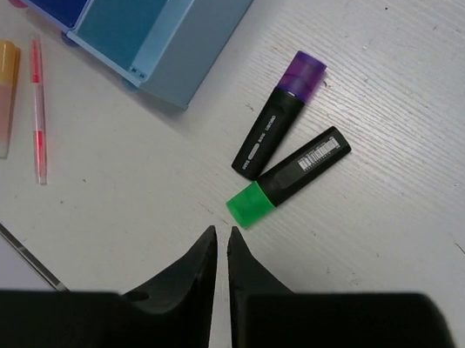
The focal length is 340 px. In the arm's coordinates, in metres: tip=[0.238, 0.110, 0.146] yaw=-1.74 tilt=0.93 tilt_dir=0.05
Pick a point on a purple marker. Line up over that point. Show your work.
Purple marker: at (276, 130)
Where the gripper would land: (277, 218)
Gap right in the image ≈ 0.002 m
Gap up in the image ≈ 0.069 m
Image right, in the arm's axes = (cos(yaw), sin(yaw)) = (cos(-1.74), sin(-1.74)) = (-0.168, -0.986)
Image up, in the arm's axes = (-sin(yaw), cos(yaw)) = (0.986, -0.168)
Move = gap right × image right + gap up × image up = 0.002 × (-0.168, -0.986) + 0.069 × (0.986, -0.168) = (0.068, -0.014) m
Goal = tip + move = (0.238, 0.110) + (0.068, -0.014) = (0.306, 0.096) m
Distance to move = √(0.068² + (-0.014)²) = 0.069 m
Lined up before the move (within 0.02 m)? 0.069 ≥ 0.02, so no
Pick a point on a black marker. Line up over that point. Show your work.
Black marker: at (293, 175)
Where the gripper would land: (277, 218)
Gap right in the image ≈ 0.015 m
Gap up in the image ≈ 0.034 m
Image right, in the arm's axes = (cos(yaw), sin(yaw)) = (cos(-1.74), sin(-1.74)) = (-0.168, -0.986)
Image up, in the arm's axes = (-sin(yaw), cos(yaw)) = (0.986, -0.168)
Move = gap right × image right + gap up × image up = 0.015 × (-0.168, -0.986) + 0.034 × (0.986, -0.168) = (0.031, -0.021) m
Goal = tip + move = (0.238, 0.110) + (0.031, -0.021) = (0.269, 0.089) m
Distance to move = √(0.031² + (-0.021)²) = 0.037 m
Lined up before the move (within 0.02 m)? 0.037 ≥ 0.02, so no
